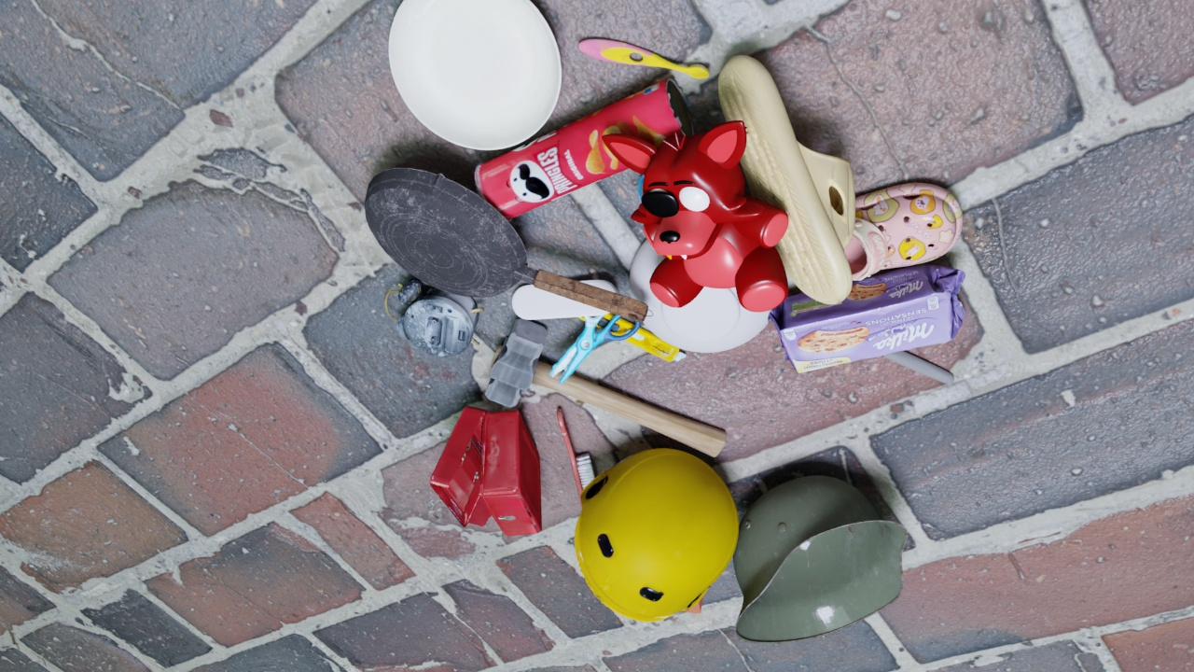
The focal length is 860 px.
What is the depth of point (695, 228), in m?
0.78
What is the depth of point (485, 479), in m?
1.08
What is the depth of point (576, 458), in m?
1.18
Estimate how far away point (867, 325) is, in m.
0.93
